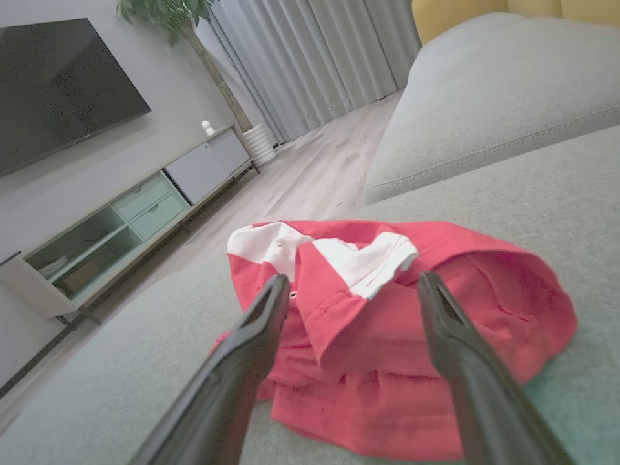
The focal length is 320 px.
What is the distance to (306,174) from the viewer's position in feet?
7.507

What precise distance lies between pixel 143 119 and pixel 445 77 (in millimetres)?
2569

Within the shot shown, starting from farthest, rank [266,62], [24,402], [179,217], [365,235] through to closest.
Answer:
[266,62] > [179,217] > [24,402] > [365,235]

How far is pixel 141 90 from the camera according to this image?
278.3cm

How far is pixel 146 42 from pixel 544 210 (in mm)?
3520

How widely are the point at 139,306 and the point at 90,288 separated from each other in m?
1.608

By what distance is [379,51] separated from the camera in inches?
125.36

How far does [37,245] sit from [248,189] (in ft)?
4.722

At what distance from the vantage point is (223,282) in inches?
16.07

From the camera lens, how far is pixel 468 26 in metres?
1.818

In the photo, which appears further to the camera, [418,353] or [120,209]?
[120,209]

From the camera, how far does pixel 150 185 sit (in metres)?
2.245

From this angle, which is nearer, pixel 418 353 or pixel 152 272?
pixel 418 353

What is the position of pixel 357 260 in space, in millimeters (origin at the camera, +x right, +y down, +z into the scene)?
(23, 14, 153)

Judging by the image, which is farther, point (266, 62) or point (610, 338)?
point (266, 62)

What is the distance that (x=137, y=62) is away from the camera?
2.817 metres

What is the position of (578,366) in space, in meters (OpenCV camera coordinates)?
(0.114, 0.057, 0.117)

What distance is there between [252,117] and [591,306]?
12.872 feet

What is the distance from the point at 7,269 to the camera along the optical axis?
1663 millimetres

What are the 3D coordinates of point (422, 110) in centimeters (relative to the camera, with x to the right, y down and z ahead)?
(23.8, -26.0, 67.3)

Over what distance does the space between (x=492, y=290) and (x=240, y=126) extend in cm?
350.6

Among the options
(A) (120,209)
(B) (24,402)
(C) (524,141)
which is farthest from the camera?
(A) (120,209)

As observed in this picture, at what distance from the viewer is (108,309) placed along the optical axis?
1.931 m
